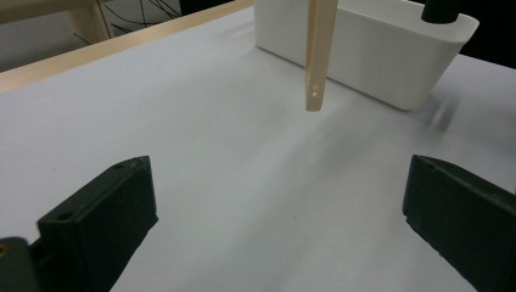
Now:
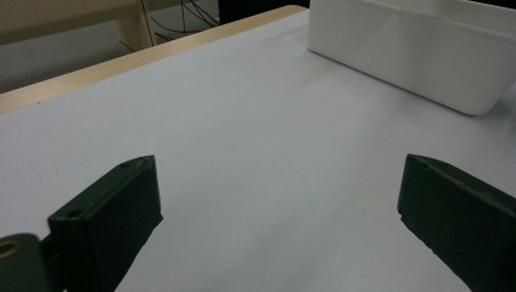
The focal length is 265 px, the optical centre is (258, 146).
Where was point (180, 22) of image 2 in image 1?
[139, 13]
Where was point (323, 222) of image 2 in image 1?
[256, 226]
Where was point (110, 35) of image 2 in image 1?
[62, 27]
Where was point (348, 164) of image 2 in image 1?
[287, 165]
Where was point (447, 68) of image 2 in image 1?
[382, 66]
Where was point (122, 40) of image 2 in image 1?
[76, 32]
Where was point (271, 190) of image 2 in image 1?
[207, 196]
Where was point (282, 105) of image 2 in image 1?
[226, 105]
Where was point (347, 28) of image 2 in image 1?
[290, 25]
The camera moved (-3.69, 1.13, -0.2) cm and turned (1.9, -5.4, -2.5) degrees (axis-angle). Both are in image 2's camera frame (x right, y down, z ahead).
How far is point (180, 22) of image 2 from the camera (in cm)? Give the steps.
Match in image 1: (139, 13)
Lens distortion: small
Without the rotation = (139, 13) rotated by (-1.9, 5.4, 2.5) degrees = (175, 24)
Disparity in x = 175 − 180 = -5 px, too small to triangulate
Depth by eye ≈ 201.1 cm
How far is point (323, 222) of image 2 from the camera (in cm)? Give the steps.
Match in image 1: (256, 226)
Lens distortion: small
Without the rotation = (256, 226) rotated by (-1.9, 5.4, 2.5) degrees = (277, 236)
Disparity in x = 277 − 323 = -46 px
Pixels from centre = 277 − 258 = 19 px
Depth = (focal length × move right − pixels from centre × move ahead) / disparity = (265 × (-3.69) − 19 × (-0.2)) / (-46) = (-977.85 − (-3.8)) / (-46) = -974.05 / (-46) = 21.2 cm
